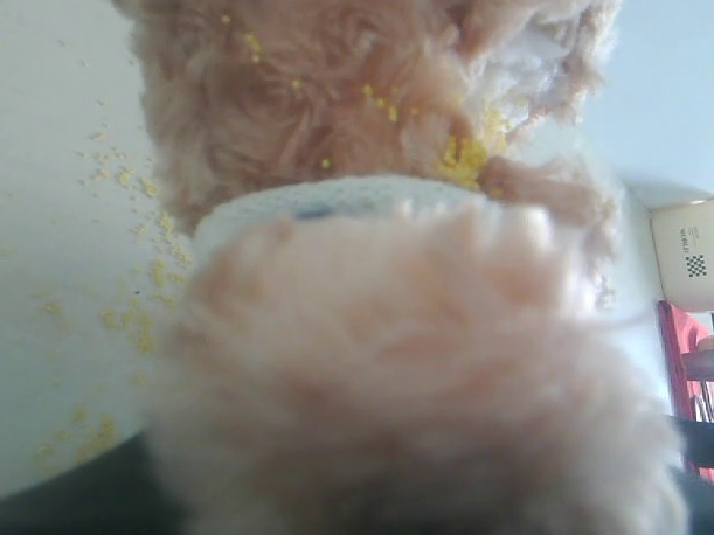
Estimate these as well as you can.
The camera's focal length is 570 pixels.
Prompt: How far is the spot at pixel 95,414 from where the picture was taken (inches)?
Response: In this image, the depth of the spot at pixel 95,414 is roughly 8.9 inches.

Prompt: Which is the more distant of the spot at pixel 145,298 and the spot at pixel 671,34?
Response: Of the spot at pixel 145,298 and the spot at pixel 671,34, the one farther from the camera is the spot at pixel 671,34.

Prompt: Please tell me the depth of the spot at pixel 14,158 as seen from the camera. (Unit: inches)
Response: The distance between the camera and the spot at pixel 14,158 comes out to 8.5 inches.

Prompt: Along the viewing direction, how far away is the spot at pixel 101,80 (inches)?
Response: By my estimate, the spot at pixel 101,80 is 9.8 inches from the camera.

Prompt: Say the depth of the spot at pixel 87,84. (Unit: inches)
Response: In this image, the depth of the spot at pixel 87,84 is roughly 9.6 inches.

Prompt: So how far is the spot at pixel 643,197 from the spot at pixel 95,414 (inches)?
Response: The vector from the spot at pixel 643,197 to the spot at pixel 95,414 has a length of 49.2 inches.

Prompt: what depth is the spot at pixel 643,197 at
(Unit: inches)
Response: The distance from the camera to the spot at pixel 643,197 is 48.4 inches.

